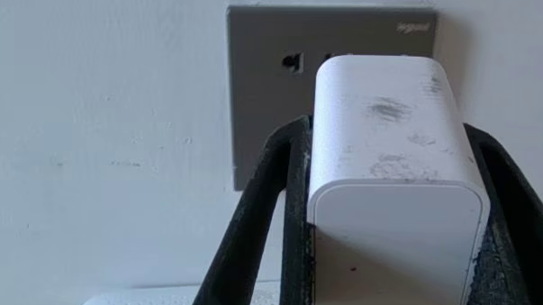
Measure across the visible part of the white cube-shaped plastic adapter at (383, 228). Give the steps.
True size ≈ 3.0 cm
Edges: (313, 227), (484, 230)
Size in pixels = sqrt((484 - 313)^2 + (230 - 227)^2) = 171 px
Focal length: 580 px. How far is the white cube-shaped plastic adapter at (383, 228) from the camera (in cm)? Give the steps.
Distance = focal length * true size / size in pixels = 580 * 3.0 / 171 = 10.2 cm
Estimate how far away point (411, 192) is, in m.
0.098
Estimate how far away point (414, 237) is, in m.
0.103
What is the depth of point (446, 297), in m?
0.112
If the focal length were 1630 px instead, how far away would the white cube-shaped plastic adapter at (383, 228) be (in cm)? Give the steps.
Distance = focal length * true size / size in pixels = 1630 * 3.0 / 171 = 28.6 cm
